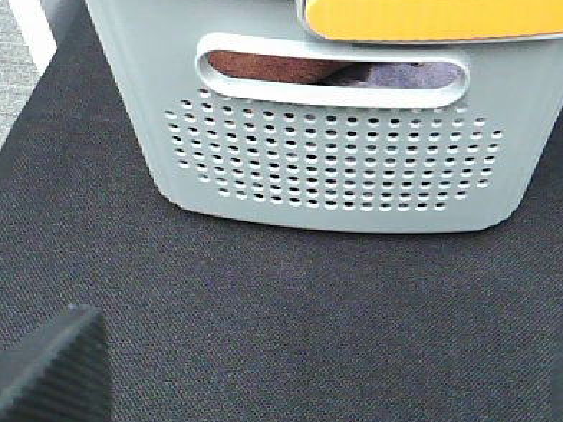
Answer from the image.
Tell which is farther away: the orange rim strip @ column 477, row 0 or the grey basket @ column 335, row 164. The grey basket
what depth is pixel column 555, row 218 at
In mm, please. About 424 mm
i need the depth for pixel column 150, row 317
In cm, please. About 40.1 cm
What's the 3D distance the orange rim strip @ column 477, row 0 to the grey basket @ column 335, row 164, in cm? About 12.8 cm
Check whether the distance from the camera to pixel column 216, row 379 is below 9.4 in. No
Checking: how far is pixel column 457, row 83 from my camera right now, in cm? About 31.1 cm
